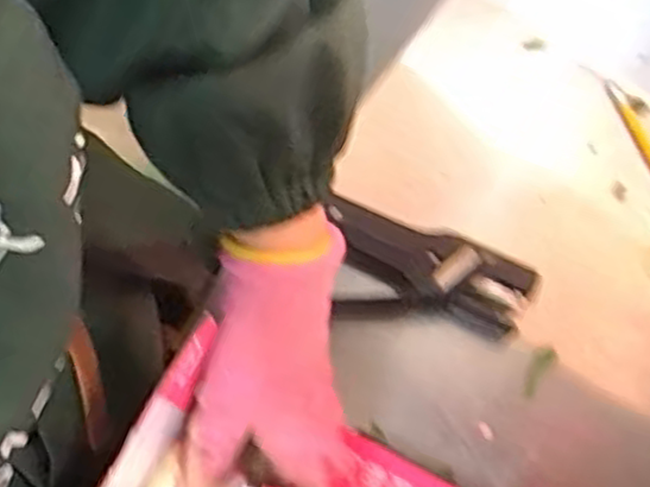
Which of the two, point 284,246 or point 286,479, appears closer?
point 284,246

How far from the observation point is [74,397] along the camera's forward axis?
0.383 meters

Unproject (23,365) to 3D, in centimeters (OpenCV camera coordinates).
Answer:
(-10.5, 4.3, 27.4)

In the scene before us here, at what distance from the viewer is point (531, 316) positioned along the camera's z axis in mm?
564

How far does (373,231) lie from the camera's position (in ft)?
1.862

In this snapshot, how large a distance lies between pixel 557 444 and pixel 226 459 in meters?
0.257

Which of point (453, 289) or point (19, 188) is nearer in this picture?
point (19, 188)

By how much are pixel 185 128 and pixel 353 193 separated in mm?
265

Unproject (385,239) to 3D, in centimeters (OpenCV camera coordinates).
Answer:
(4.4, -0.3, 56.6)

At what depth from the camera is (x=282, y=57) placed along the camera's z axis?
313mm

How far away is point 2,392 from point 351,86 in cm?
18.4

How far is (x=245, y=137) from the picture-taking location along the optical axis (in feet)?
1.028

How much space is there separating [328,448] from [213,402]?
0.238 feet

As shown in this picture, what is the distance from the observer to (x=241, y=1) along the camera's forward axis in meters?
0.307

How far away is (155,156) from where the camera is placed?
353mm

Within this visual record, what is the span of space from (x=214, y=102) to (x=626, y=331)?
390mm

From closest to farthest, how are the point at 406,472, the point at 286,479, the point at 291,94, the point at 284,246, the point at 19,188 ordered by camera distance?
the point at 19,188 → the point at 291,94 → the point at 284,246 → the point at 286,479 → the point at 406,472

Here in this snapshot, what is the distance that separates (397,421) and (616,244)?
0.213 metres

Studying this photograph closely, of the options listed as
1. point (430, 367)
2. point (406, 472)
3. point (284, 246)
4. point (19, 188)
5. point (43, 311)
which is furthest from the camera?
point (430, 367)

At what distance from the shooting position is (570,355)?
1.848 feet

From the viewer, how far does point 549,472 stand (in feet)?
1.754

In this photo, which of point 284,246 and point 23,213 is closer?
point 23,213

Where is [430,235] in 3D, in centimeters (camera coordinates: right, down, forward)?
(7.7, -0.6, 57.7)
